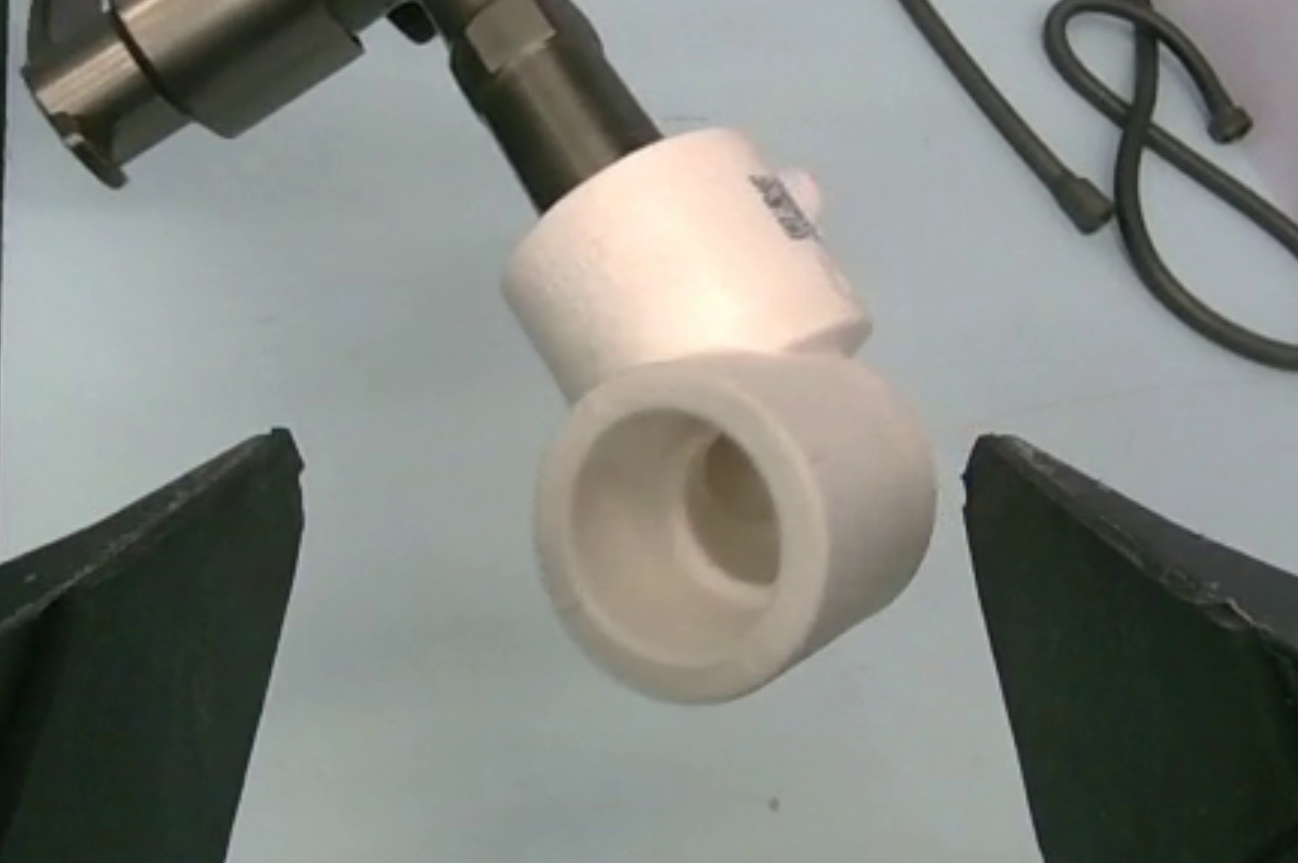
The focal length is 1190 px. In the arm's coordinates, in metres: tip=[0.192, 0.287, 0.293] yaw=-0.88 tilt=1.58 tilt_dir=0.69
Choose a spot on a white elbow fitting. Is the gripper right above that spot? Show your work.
White elbow fitting: at (704, 469)
Going straight down, the gripper lands at: (631, 460)
Gap right in the picture ≈ 0.003 m
Gap up in the picture ≈ -0.013 m
Picture right, in the arm's axes = (cos(yaw), sin(yaw)) = (cos(-0.88), sin(-0.88)) = (0.637, -0.771)
Picture up, in the arm's axes = (-sin(yaw), cos(yaw)) = (0.771, 0.637)
Move = gap right × picture right + gap up × picture up = 0.003 × (0.637, -0.771) + (-0.013) × (0.771, 0.637) = (-0.008, -0.011) m
Goal = tip + move = (0.192, 0.287) + (-0.008, -0.011) = (0.184, 0.276) m
Length of the move = √((-0.008)² + (-0.011)²) = 0.014 m
Lined up (within 0.02 m)? 0.014 < 0.02, so yes
